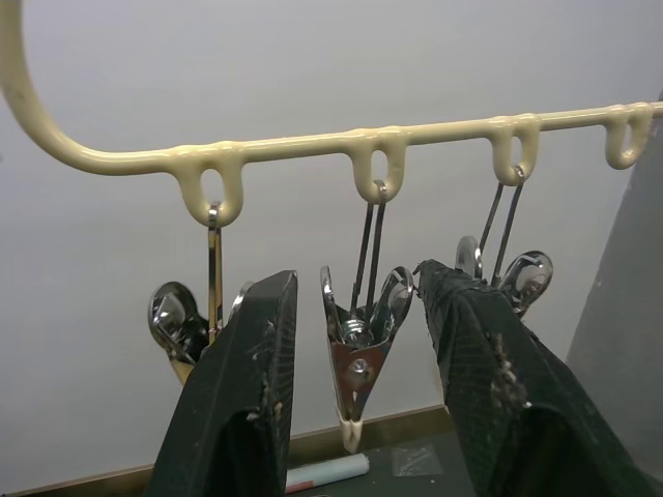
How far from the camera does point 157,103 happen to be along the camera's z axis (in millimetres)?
565

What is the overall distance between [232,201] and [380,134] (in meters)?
0.055

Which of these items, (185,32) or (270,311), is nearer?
(270,311)

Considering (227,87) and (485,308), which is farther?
(227,87)

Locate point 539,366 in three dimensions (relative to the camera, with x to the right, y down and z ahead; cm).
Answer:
(3.3, 1.9, 6.4)

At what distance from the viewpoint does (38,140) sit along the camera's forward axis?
0.112 meters

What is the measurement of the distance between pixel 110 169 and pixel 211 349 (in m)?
0.086

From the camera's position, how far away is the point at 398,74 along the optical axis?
0.629 metres

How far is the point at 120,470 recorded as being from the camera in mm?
826

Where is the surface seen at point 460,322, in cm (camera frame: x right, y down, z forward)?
(2.5, 1.5, 7.6)

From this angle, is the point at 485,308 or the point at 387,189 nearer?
the point at 485,308

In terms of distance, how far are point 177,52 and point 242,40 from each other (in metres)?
0.088

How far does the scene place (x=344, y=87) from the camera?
24.33 inches

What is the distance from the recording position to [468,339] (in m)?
0.073

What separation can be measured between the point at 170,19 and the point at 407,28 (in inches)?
13.09

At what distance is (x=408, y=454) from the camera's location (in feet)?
3.287

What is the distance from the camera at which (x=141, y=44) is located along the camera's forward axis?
0.531 m

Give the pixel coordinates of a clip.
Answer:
(358, 362)
